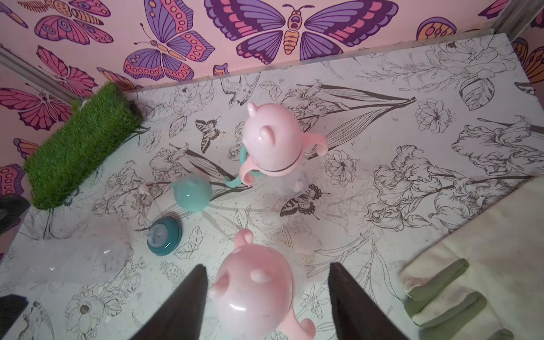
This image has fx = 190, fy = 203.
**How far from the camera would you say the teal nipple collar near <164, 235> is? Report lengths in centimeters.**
Approximately 35.7cm

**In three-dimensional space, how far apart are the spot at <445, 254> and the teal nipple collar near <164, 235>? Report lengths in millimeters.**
Approximately 443mm

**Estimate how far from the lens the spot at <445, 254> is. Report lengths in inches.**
Approximately 10.1in

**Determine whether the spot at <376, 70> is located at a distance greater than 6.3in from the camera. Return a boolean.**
True

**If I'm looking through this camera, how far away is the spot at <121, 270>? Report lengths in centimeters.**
Approximately 38.6cm

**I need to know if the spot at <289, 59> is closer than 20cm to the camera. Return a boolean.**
False

